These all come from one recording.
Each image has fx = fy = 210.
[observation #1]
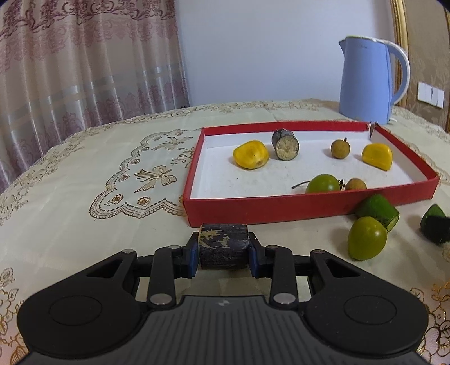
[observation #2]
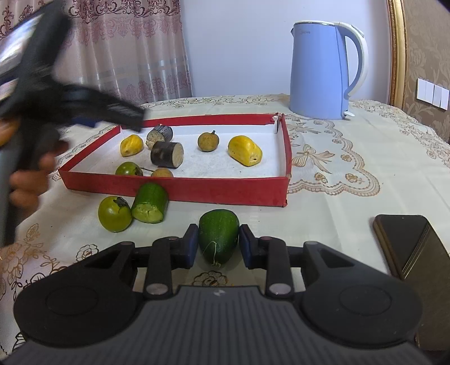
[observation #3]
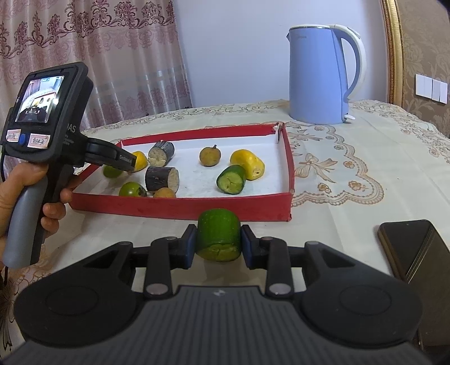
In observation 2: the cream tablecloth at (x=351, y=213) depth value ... 179 millimeters
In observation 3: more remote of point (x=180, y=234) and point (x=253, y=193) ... Point (x=253, y=193)
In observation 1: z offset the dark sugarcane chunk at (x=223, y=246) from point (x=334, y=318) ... 84 millimeters
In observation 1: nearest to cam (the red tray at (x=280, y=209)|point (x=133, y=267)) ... Point (x=133, y=267)
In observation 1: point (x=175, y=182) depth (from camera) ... 266 millimeters
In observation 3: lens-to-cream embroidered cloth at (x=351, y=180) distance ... 236 millimeters
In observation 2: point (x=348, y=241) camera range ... 151 millimeters
